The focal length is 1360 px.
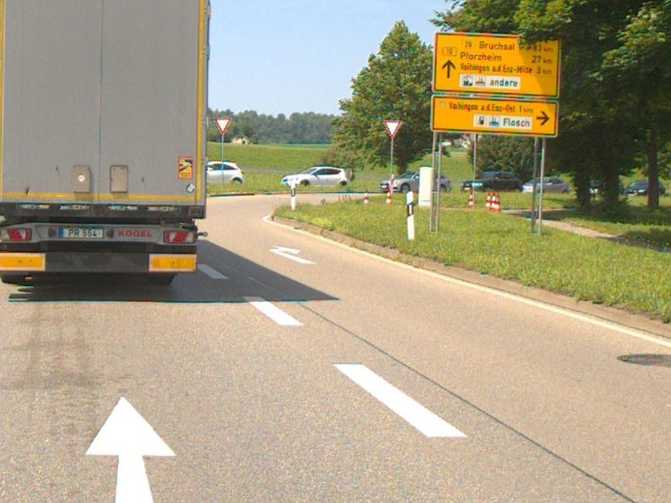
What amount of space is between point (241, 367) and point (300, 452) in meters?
3.50

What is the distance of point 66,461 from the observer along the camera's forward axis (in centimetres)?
714

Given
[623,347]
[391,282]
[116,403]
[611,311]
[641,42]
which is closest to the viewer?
[116,403]

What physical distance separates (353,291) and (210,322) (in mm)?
4415

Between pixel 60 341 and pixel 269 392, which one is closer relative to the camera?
pixel 269 392

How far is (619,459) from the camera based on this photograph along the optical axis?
788 centimetres

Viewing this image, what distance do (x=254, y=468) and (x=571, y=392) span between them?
147 inches

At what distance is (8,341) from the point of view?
1196 centimetres

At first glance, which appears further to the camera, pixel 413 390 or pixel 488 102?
pixel 488 102

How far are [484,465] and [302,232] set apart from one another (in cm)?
2721

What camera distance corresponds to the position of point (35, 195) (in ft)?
49.9

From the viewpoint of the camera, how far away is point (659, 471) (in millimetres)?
7542

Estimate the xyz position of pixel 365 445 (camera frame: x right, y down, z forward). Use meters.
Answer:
(0.16, 1.05, 7.94)

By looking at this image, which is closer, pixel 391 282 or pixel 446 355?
pixel 446 355

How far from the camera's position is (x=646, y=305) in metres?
15.2

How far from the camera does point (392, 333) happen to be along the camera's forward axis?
13.6m

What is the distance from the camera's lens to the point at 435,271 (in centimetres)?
2256

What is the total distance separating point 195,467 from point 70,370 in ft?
11.4

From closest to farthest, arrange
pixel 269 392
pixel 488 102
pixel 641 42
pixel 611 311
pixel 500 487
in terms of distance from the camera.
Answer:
1. pixel 500 487
2. pixel 269 392
3. pixel 611 311
4. pixel 641 42
5. pixel 488 102

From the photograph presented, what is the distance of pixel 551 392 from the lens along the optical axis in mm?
10211

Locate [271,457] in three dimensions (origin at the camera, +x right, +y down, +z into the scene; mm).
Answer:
(-353, 1082, 7584)

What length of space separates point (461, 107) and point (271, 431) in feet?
72.3

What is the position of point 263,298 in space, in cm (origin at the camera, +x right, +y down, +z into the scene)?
(-88, 55, 1679)
